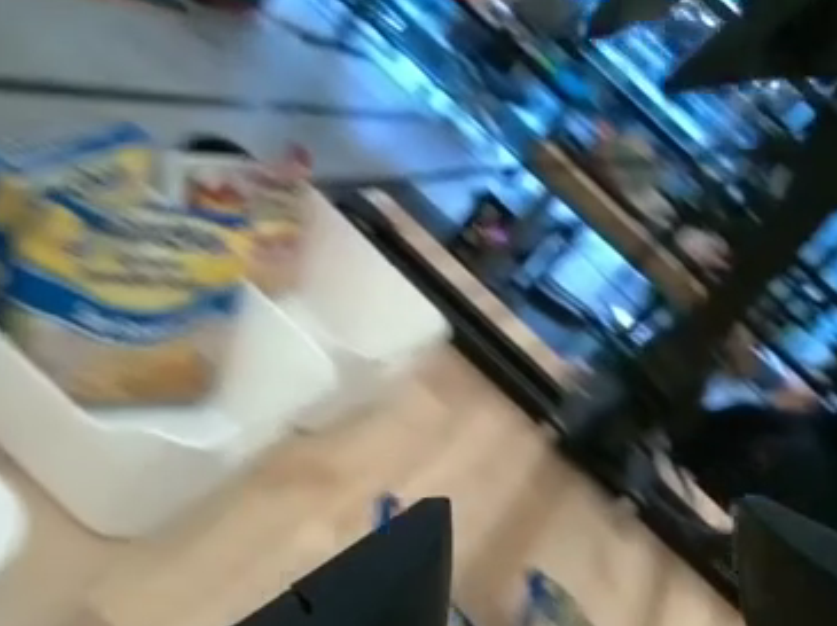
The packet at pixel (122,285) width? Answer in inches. 4.6 in
